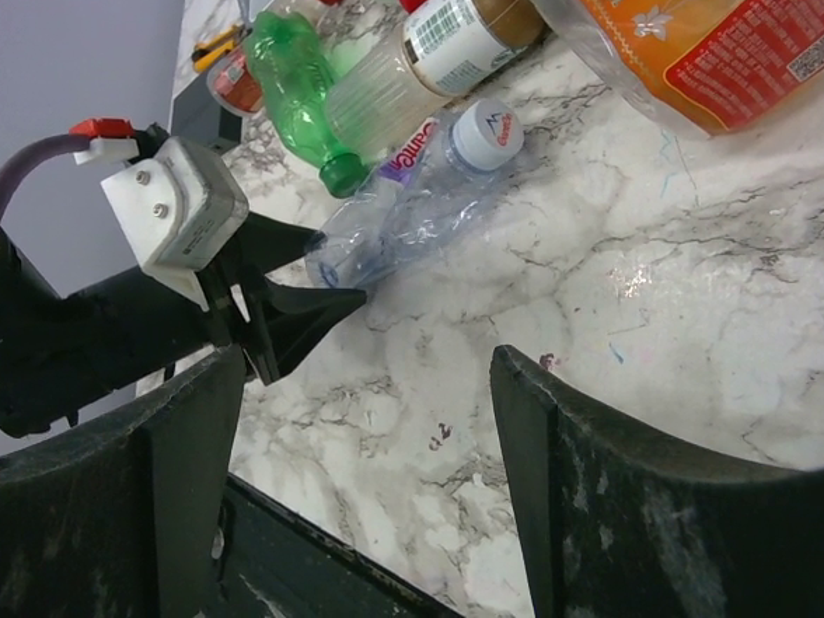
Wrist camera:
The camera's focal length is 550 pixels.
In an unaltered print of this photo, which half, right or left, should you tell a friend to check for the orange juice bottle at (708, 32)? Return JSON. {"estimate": "right"}
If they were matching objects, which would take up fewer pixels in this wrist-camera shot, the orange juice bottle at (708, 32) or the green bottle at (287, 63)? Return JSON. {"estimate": "the green bottle"}
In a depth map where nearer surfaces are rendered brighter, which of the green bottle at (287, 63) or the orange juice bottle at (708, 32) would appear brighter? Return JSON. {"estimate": "the orange juice bottle"}
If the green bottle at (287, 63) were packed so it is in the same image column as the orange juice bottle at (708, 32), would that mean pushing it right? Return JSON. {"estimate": "yes"}
